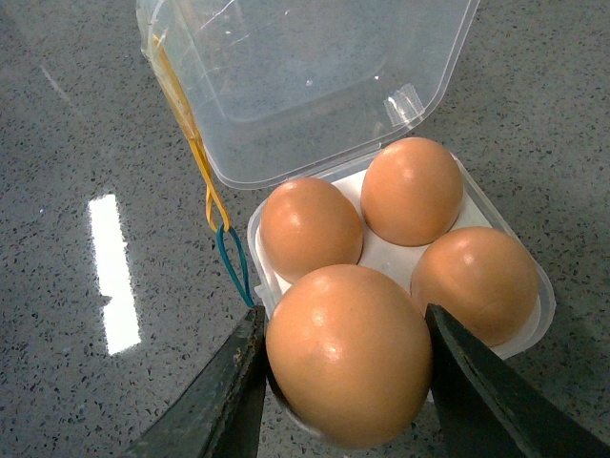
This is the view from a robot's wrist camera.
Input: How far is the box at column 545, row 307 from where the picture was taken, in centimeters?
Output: 13.0
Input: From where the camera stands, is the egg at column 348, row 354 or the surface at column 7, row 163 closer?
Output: egg at column 348, row 354
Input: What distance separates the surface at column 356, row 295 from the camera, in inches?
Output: 3.3
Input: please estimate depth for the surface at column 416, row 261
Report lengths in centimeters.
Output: 15.5
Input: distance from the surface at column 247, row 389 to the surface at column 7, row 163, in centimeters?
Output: 28.0
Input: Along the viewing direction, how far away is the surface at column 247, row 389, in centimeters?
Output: 7.5
